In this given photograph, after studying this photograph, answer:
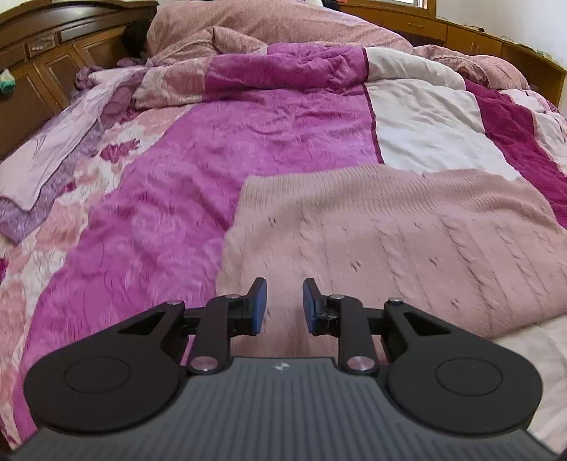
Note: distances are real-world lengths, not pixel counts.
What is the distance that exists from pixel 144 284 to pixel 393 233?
0.831 feet

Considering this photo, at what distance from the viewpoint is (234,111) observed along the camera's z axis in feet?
1.703

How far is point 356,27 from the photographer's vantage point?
2.934 ft

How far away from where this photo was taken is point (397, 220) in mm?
261

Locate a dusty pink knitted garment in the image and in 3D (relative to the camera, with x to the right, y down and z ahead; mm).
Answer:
(390, 245), at (101, 21, 236)

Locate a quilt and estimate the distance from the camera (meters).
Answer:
[177, 170], 0.355 meters

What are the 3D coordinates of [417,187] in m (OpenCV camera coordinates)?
(0.176, -0.046, 0.315)

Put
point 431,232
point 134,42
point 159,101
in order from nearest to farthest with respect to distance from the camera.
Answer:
1. point 431,232
2. point 159,101
3. point 134,42

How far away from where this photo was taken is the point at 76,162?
424mm

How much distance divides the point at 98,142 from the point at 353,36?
101.3cm

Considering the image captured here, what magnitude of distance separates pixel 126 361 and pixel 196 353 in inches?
0.79

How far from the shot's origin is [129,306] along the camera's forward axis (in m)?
0.216

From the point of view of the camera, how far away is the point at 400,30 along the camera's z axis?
1.638m

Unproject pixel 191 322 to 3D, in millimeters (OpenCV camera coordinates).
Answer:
(-33, 36, 88)

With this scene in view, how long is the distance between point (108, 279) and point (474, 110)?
74.7 cm

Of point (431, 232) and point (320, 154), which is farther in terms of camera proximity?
point (320, 154)

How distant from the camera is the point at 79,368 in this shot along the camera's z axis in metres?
0.045

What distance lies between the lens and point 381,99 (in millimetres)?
528

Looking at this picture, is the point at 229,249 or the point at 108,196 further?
the point at 108,196
